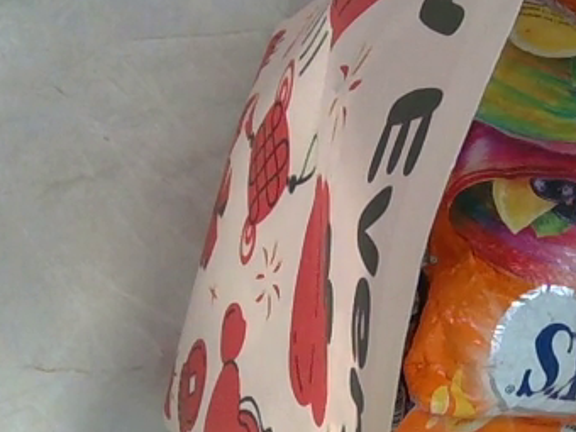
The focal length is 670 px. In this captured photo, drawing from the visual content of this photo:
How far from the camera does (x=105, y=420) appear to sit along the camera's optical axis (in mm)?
312

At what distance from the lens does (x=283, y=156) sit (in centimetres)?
18.6

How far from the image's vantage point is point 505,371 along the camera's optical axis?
0.15 metres

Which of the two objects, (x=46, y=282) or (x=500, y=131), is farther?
(x=46, y=282)

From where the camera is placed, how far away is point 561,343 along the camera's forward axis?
15.6 centimetres

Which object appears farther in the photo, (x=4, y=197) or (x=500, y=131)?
(x=4, y=197)

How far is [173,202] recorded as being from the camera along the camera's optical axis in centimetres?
32.1

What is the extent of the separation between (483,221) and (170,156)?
19.2 centimetres

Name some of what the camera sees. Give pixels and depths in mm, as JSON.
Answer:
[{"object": "orange packet", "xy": [527, 375], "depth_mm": 151}, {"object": "purple packet", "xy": [544, 197], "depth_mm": 165}]

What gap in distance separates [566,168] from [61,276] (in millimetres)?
225

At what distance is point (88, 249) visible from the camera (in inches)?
12.22

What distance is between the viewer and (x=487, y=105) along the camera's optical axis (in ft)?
0.56

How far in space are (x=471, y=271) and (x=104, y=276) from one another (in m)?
0.20

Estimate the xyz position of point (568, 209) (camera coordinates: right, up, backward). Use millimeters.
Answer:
(73, 2, -166)

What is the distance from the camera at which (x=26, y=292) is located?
0.30 m

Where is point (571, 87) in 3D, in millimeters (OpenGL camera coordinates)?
(79, 36, -178)

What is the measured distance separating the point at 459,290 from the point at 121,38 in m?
0.22

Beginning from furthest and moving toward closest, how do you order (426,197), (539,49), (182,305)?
(182,305) > (539,49) > (426,197)
